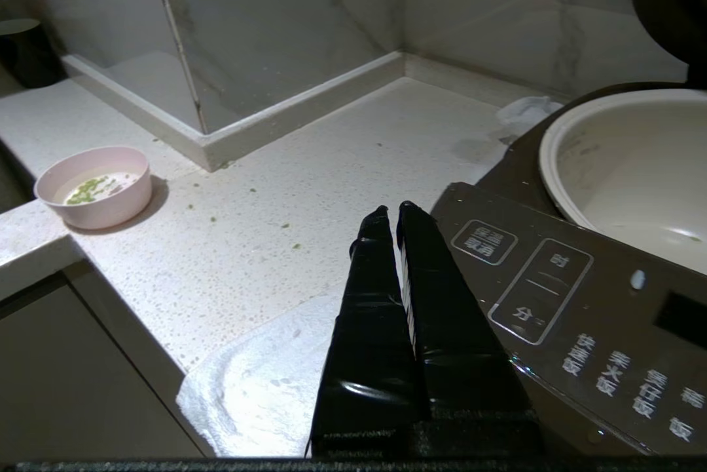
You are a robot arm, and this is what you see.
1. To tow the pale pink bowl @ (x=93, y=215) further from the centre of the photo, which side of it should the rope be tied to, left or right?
left
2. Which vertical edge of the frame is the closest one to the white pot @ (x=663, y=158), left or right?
right
